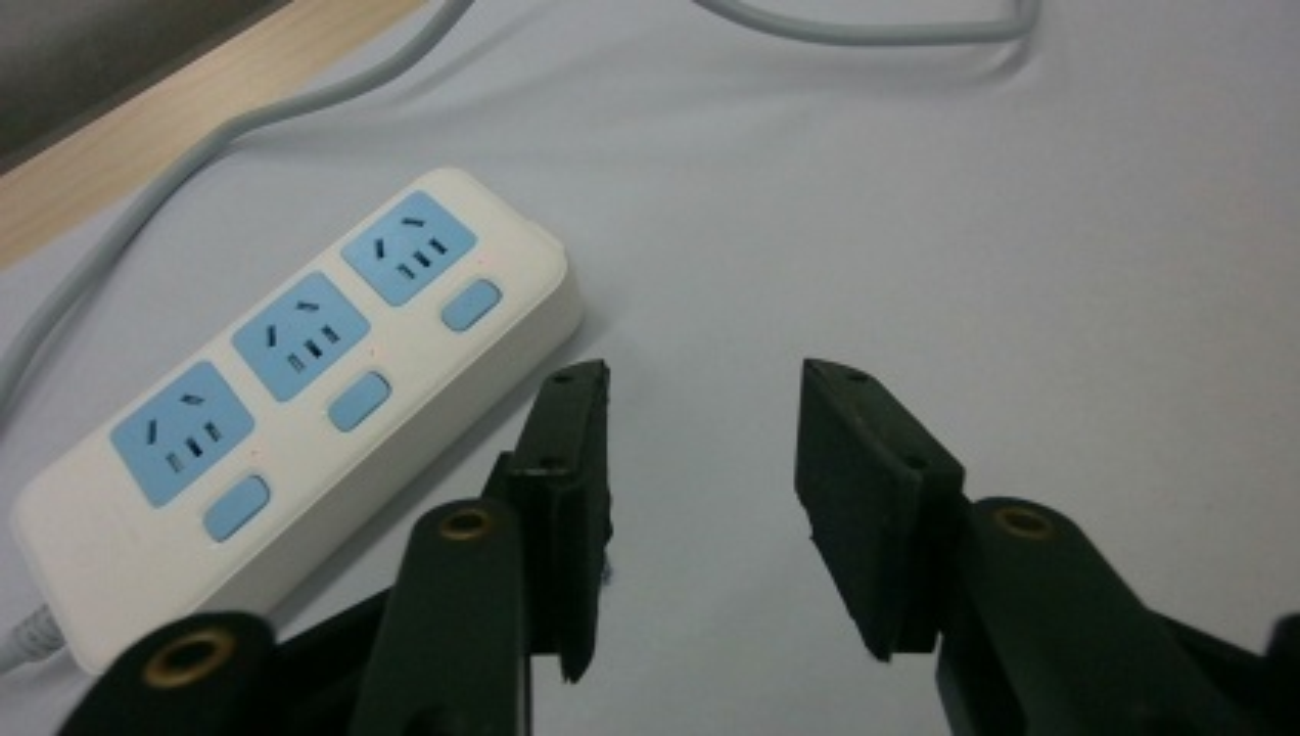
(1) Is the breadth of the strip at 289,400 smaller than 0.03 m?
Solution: no
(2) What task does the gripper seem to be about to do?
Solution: Probably handling a power strip
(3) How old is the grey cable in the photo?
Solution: Can't tell from the photo
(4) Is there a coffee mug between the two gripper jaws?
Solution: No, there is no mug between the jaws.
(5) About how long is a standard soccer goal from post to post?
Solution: A standard soccer goal is about 7.3 metres wide between the posts.
